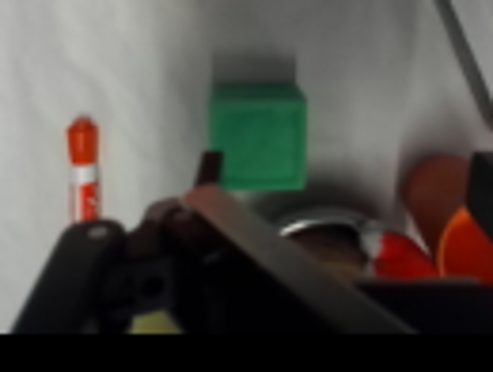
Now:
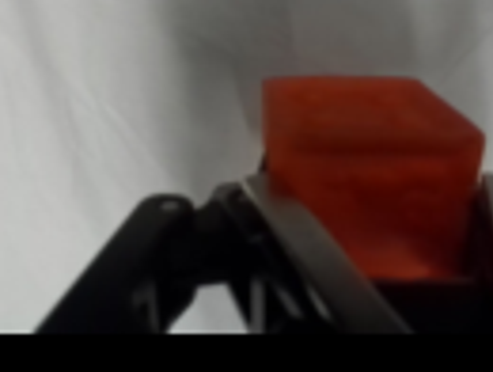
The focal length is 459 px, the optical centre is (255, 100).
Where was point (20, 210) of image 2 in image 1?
out of view
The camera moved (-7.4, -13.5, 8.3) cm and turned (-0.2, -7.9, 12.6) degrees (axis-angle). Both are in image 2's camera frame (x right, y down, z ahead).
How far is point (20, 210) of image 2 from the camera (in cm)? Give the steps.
Match in image 1: out of view, so can't triangulate
Depth by eye ≈ 22.3 cm
